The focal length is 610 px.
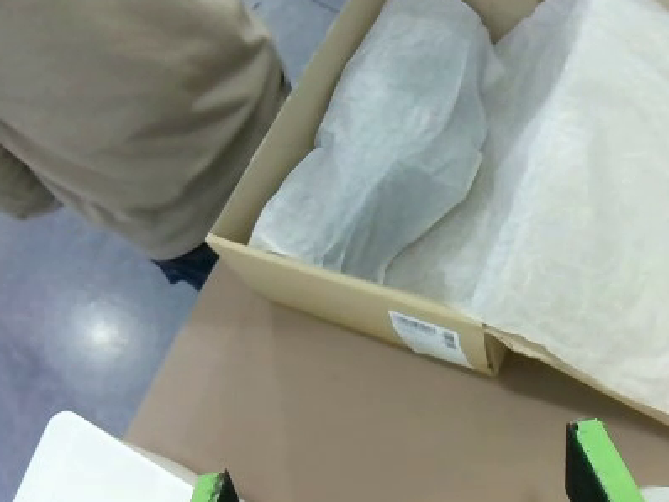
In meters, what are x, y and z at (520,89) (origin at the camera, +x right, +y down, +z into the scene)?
(0.152, -0.133, 0.475)

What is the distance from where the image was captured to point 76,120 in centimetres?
52.8

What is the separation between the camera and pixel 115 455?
362 millimetres

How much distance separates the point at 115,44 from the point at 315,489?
16.56 inches

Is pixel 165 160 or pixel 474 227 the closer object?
pixel 474 227

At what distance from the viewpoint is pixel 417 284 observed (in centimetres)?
50.2

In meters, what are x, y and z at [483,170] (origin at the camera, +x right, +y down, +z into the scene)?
(0.122, -0.067, 0.488)

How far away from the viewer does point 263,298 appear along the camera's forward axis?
54.3cm

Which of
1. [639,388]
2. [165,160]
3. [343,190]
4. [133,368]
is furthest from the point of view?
[133,368]

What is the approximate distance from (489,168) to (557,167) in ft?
0.331

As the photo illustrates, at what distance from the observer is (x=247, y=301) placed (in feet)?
1.794

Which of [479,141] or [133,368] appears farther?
[133,368]

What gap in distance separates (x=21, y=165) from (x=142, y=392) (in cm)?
118.1

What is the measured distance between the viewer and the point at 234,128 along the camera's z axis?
2.162 feet

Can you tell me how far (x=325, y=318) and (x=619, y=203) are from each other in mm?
256

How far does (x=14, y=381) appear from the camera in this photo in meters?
1.785

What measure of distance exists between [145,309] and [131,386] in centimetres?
23.5

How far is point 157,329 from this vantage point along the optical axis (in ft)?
5.567

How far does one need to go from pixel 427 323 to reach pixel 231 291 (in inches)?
8.88

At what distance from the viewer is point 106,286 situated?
1826 millimetres

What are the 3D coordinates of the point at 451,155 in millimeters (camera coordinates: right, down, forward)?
(88, -73, 453)

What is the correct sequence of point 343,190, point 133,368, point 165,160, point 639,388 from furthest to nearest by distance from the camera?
1. point 133,368
2. point 165,160
3. point 343,190
4. point 639,388

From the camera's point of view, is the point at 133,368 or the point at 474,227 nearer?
the point at 474,227
